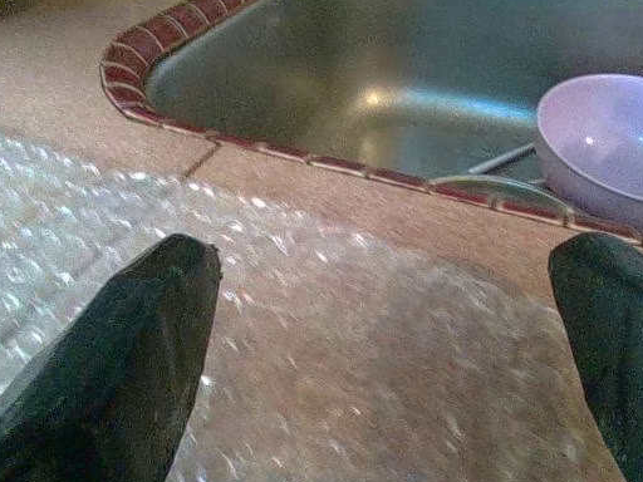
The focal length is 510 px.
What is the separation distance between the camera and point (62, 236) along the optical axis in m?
0.144

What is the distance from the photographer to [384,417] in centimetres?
10.0

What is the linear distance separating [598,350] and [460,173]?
337 millimetres

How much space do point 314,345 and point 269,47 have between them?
0.923 feet

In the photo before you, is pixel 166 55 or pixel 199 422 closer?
pixel 199 422

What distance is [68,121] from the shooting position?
191 mm

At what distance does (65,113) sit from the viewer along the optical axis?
19.5 centimetres

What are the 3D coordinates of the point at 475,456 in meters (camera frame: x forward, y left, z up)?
(0.094, -0.029, -0.040)

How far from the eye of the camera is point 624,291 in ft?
0.246

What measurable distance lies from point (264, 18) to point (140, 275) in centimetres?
29.7

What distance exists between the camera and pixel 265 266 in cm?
13.1

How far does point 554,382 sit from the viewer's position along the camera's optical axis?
104 mm

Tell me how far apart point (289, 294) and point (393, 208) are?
0.043m

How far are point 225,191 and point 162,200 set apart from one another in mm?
19

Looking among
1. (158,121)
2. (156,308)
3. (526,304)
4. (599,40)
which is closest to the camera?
(156,308)

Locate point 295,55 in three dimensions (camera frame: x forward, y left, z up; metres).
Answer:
(0.379, 0.019, 0.141)

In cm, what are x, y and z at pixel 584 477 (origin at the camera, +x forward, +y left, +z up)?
(9.0, -4.8, -4.3)

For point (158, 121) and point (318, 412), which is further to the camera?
point (158, 121)

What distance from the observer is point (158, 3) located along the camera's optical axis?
0.932ft

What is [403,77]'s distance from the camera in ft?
1.502

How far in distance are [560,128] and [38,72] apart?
1.101 ft

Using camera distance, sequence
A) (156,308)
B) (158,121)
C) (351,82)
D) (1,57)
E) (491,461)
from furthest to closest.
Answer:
(351,82)
(1,57)
(158,121)
(491,461)
(156,308)

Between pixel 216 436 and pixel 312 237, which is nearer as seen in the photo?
pixel 216 436
